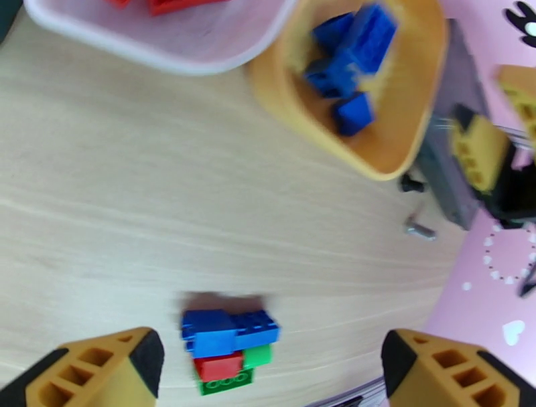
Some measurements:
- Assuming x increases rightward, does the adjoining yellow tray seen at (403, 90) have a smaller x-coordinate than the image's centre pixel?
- No
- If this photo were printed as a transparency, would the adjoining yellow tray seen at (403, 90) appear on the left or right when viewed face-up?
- Right
